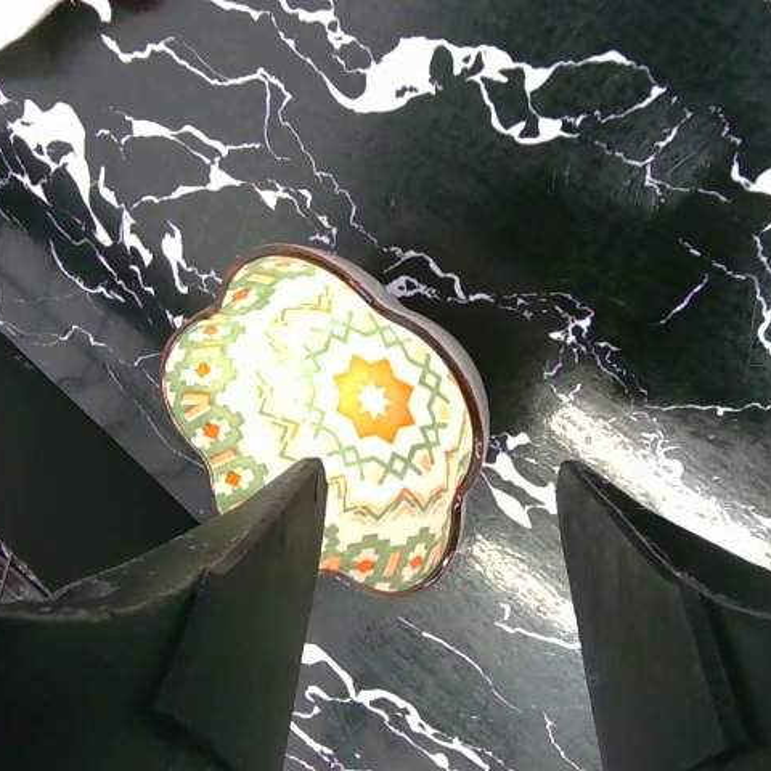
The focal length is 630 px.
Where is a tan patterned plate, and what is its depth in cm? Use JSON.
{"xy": [307, 362], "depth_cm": 19.8}
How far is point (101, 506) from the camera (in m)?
0.205
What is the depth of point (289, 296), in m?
0.178
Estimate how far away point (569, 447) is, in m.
0.181
